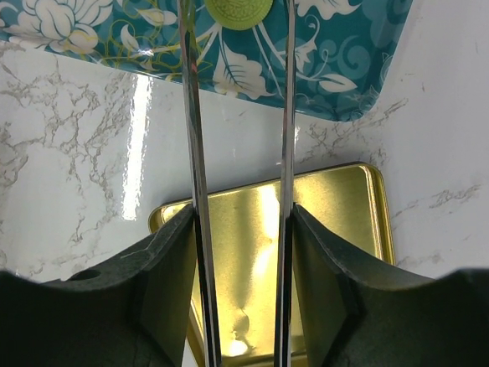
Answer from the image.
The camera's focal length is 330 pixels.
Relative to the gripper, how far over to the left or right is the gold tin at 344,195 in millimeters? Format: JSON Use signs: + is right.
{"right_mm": 76}
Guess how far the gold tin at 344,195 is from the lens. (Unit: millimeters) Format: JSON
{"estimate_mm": 249}
